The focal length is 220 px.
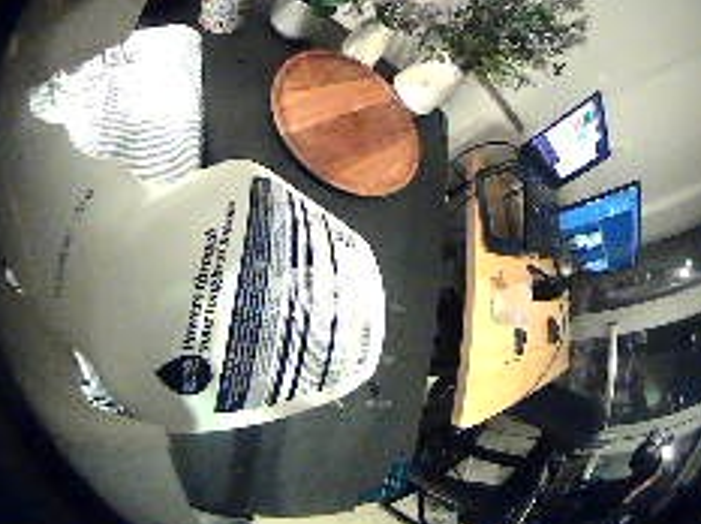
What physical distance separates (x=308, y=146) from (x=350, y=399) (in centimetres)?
32.7

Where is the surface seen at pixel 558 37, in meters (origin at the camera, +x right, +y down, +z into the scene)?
(0.300, -0.308, 0.125)

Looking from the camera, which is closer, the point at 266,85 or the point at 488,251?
the point at 266,85

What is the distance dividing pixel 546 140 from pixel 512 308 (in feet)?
1.364

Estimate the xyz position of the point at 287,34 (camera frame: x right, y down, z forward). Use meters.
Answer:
(-0.128, -0.361, 0.252)

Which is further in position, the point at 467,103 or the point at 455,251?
the point at 455,251

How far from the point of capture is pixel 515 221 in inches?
25.65

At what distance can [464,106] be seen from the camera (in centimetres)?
51.1

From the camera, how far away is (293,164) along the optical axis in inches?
11.07

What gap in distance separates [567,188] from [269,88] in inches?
41.63

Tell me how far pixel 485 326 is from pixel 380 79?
583mm

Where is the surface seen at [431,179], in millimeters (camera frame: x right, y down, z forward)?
(167, -167, 426)

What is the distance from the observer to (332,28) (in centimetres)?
32.6

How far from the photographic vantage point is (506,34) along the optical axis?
157mm

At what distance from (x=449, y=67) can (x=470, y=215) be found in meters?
0.381

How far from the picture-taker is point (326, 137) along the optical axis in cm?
26.7

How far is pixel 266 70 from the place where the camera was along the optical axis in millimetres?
260

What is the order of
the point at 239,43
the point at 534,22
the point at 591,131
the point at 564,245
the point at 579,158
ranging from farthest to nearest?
the point at 564,245 > the point at 579,158 > the point at 591,131 > the point at 239,43 > the point at 534,22

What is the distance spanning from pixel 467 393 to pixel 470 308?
0.188m

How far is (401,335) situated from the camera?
34.1 centimetres

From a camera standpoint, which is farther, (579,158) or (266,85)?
(579,158)

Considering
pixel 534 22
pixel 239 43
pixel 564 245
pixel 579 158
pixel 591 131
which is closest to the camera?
pixel 534 22

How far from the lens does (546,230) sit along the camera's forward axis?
463 millimetres
